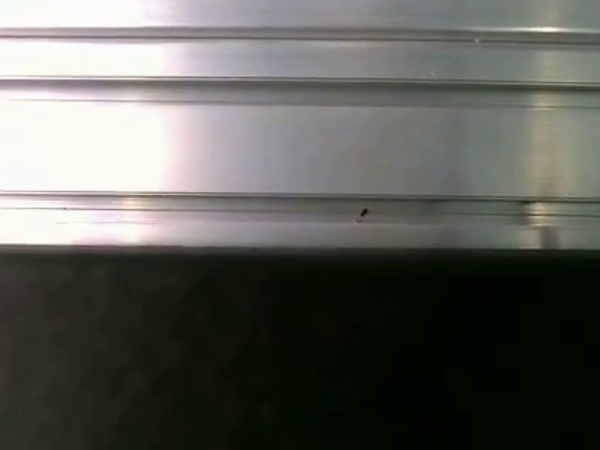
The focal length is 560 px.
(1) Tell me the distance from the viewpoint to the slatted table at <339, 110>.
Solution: Roughly 192 millimeters.
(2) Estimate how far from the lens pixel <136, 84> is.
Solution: Roughly 194 millimeters.
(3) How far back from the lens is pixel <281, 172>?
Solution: Roughly 194 millimeters.
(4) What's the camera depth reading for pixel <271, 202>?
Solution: Roughly 197 millimeters.
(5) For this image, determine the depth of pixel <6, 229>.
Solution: Roughly 202 millimeters.
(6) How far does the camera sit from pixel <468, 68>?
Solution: Roughly 188 millimeters.
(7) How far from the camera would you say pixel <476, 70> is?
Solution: Roughly 188 millimeters.
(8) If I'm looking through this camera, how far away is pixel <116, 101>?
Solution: Roughly 195 millimeters.
